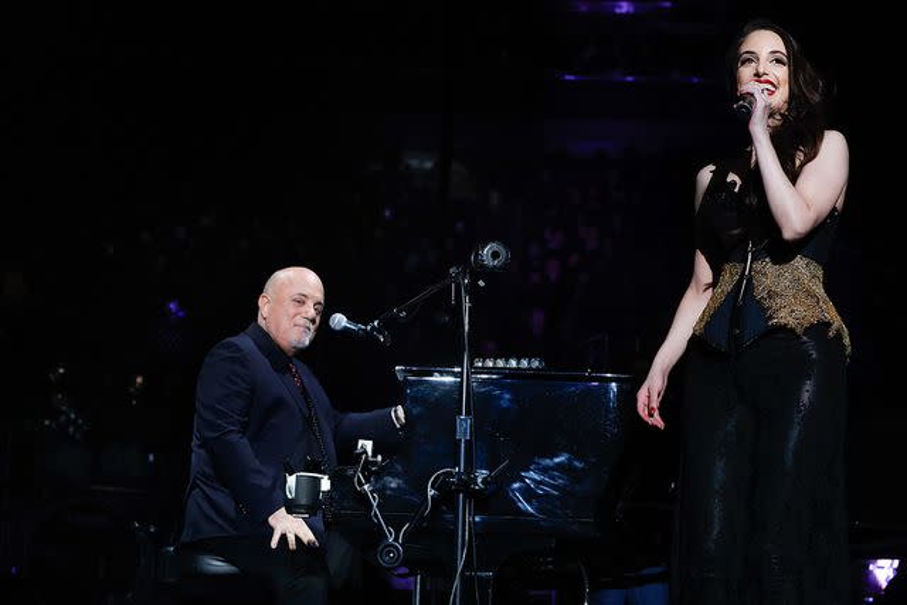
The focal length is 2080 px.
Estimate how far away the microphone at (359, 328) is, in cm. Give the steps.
Edges: (328, 319), (389, 337)
Actual size across the view ≈ 18.9 cm
Apparent size = √((389 - 328)² + (337 - 319)²) = 64 px
Distance = focal length × actual size / apparent size = 2080 × 18.9 / 64 = 614.2 cm
